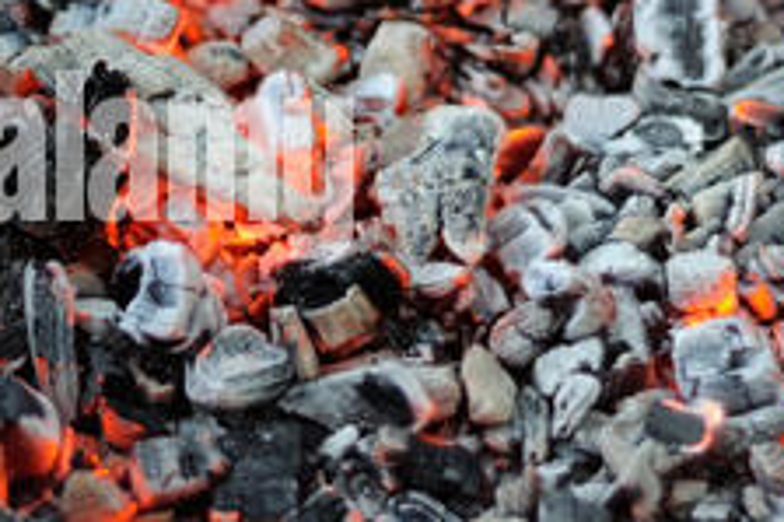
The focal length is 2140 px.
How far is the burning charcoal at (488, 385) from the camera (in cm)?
70.6
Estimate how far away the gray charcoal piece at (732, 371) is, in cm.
69.5
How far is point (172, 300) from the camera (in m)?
0.713
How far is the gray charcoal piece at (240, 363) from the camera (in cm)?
70.6
